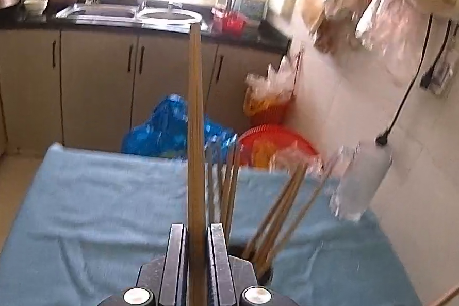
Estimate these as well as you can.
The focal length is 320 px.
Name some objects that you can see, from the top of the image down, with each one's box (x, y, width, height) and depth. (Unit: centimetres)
1. stainless steel sink: [57, 3, 79, 19], 145.8 cm
2. stainless steel sink: [136, 8, 66, 17], 156.6 cm
3. white plastic bag: [246, 57, 50, 44], 126.4 cm
4. blue plastic bag: [122, 94, 115, 67], 99.6 cm
5. red plastic basket: [239, 124, 80, 45], 106.5 cm

